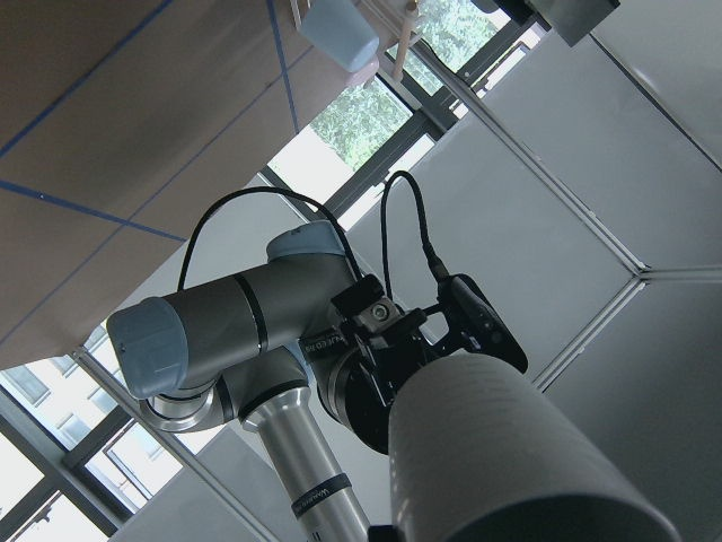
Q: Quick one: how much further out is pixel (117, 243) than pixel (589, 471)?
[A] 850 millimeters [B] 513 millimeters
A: A
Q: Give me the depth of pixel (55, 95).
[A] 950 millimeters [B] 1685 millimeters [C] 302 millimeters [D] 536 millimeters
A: D
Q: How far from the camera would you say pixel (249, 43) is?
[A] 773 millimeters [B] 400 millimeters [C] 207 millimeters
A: A
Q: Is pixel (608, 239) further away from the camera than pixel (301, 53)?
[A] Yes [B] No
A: A
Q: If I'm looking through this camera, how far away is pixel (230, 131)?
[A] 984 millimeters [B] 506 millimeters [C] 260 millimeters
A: A
